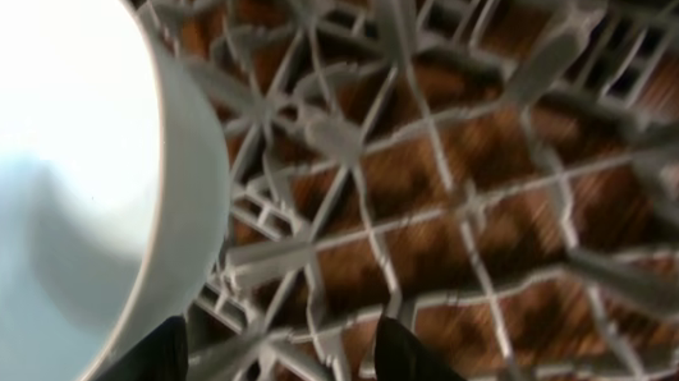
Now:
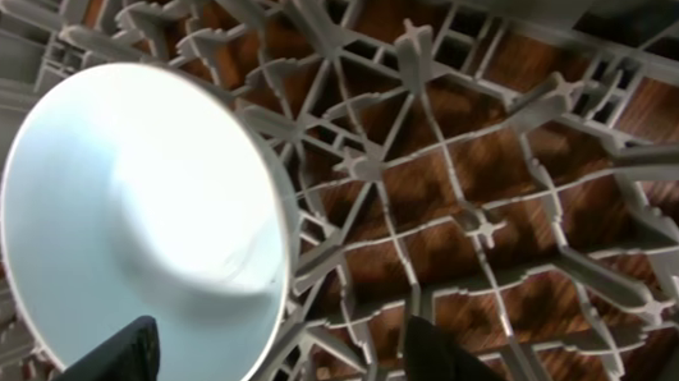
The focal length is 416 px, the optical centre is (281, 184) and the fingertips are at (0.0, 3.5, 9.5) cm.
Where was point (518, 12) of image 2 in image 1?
out of view
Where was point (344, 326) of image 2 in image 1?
[309, 338]
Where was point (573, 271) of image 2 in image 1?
[585, 277]
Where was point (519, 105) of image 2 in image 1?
[519, 71]
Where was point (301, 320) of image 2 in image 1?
[262, 331]
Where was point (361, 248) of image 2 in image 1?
[335, 248]
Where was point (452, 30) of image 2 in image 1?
out of view
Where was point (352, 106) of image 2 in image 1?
[326, 80]
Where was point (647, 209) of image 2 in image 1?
[676, 203]
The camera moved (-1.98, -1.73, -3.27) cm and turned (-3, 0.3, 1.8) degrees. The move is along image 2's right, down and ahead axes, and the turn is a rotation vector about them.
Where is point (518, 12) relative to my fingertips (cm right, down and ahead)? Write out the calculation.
In image 1: out of view, so can't triangulate
Estimated depth ≈ 19.5 cm
Right of the camera ≈ 11.3 cm
Down from the camera ≈ -8.2 cm
Offset = (right, down, depth) - fingertips = (11.3, -8.2, 19.5) - (0.0, 3.5, 9.5) = (11.3, -11.7, 10.0) cm
Between the fingers? no
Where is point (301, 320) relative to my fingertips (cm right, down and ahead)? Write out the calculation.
In image 1: (262, 331)
Lens distortion: small
Corrected for the turn = (262, 331) rotated by (3, -0.3, -1.8) degrees = (264, 307)
Parallax in x = 264 - 301 = -37 px
Pixels from centre = 264 - 281 = -17 px
Depth = (focal length * move right - pixels from centre * move ahead) / parallax = (416 * (-1.98) - (-17) * (-3.27)) / (-37) = (-823.68 - 55.59) / (-37) = -879.27 / (-37) = 23.8 cm
Right of the camera = (x - centre x) * depth / focal length = (301 - 281) * 23.8 / 416 = 1.1 cm
Down from the camera = (y - centre y) * depth / focal length = (320 - 184) * 23.8 / 416 = 7.8 cm
Offset = (right, down, depth) - fingertips = (1.1, 7.8, 23.8) - (0.0, 3.5, 9.5) = (1.1, 4.3, 14.3) cm
Between the fingers? no
